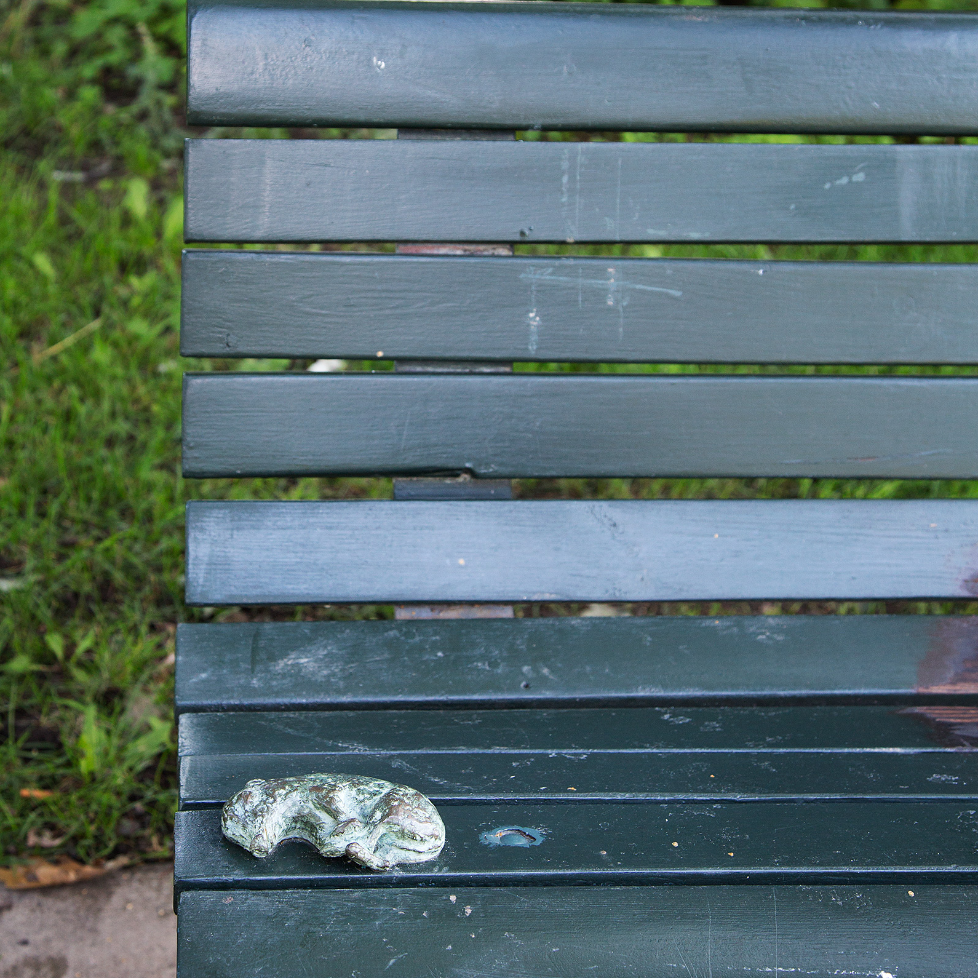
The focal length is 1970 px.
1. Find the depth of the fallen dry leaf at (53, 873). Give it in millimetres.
1551 mm
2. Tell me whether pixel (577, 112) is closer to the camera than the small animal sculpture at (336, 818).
no
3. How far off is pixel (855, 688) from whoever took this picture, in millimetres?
1371 mm
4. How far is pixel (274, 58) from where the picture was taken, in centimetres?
137.7 cm
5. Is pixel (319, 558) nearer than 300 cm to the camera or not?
yes
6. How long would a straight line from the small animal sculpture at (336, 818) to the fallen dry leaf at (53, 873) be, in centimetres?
43.5 cm
